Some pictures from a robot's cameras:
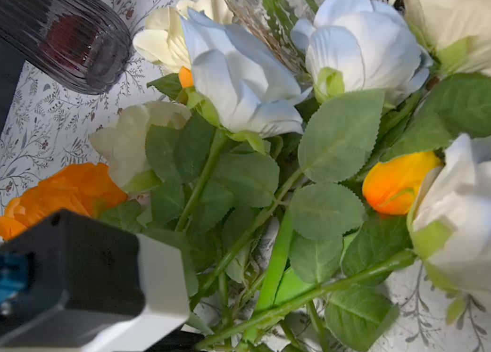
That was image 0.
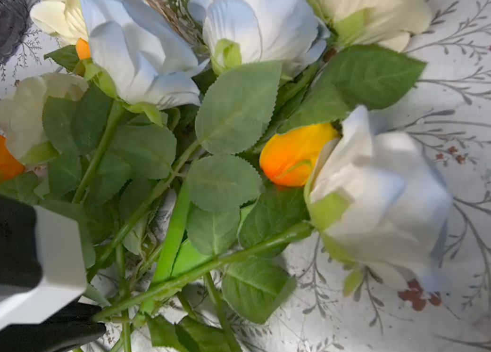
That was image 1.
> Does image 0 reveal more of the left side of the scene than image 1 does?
Yes.
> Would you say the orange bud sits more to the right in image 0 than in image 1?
Yes.
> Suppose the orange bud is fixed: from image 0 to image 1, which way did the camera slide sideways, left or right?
Right.
